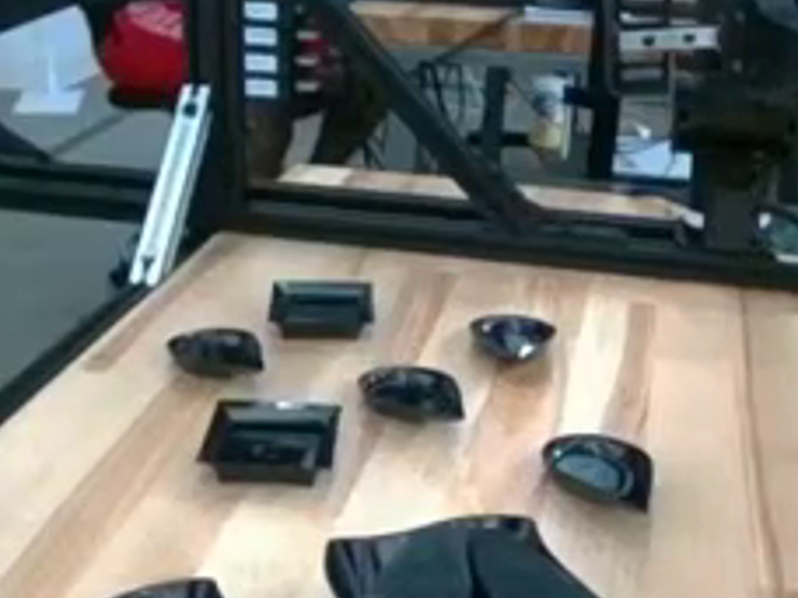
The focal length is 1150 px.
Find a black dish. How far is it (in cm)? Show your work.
Position in the image: (600, 466)
Endpoints: (542, 457), (652, 479)
Size in the image = √((652 - 542)² + (479 - 457)²) = 112 px
True size ≈ 5.2 cm
Depth = focal length × true size / size in the image = 1150 × 5.2 / 112 = 53.4 cm
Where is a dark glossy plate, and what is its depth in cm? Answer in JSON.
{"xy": [512, 337], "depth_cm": 65.7}
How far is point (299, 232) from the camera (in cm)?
83.1
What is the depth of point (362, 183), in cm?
91.2
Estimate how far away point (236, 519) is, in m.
0.51
